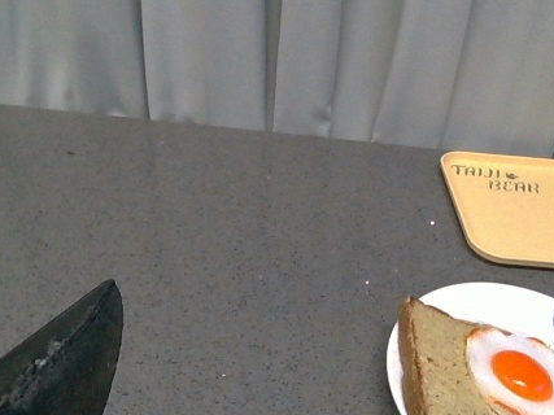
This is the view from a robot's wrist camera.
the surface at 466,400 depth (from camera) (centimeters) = 34.2
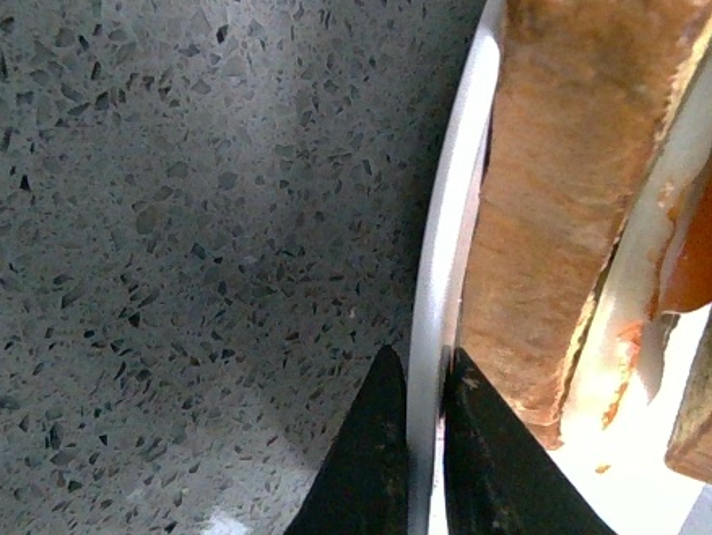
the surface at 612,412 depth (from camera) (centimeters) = 12.4
